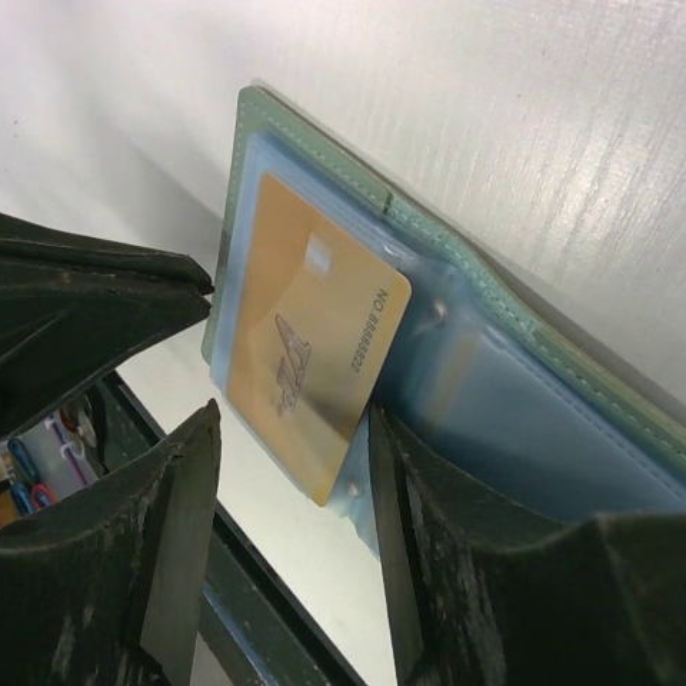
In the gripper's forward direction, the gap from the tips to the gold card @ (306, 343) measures 1.6 centimetres.
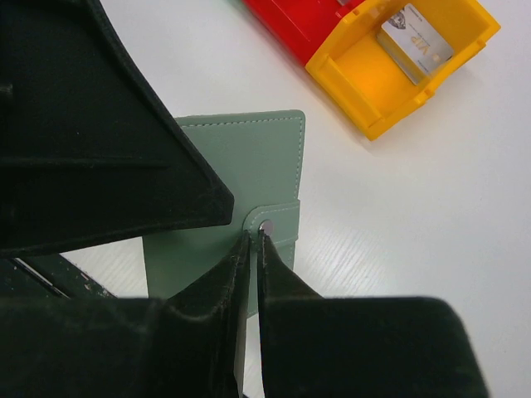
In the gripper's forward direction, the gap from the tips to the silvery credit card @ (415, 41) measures 32.9 centimetres.
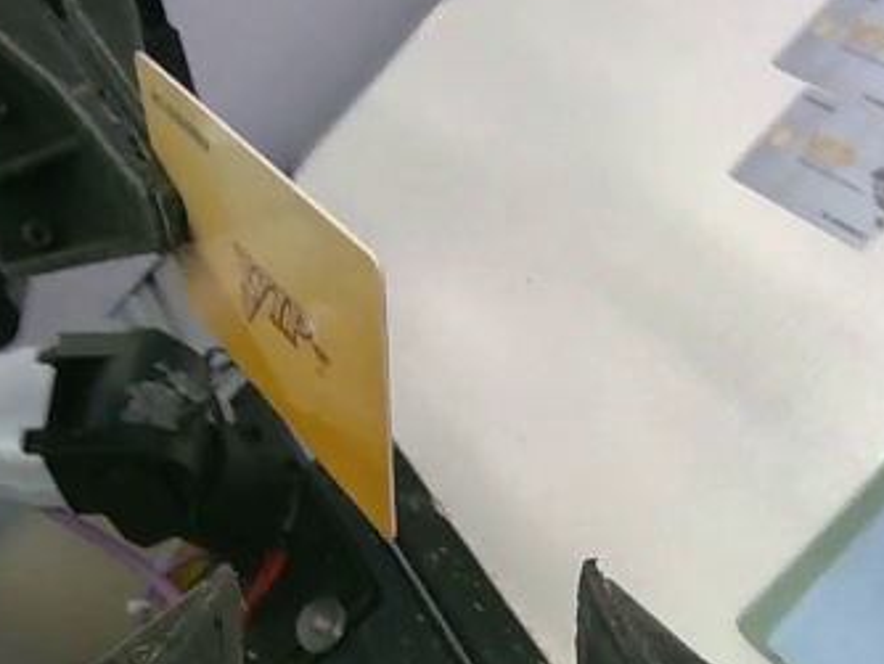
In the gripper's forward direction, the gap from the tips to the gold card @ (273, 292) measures 5.2 centimetres.
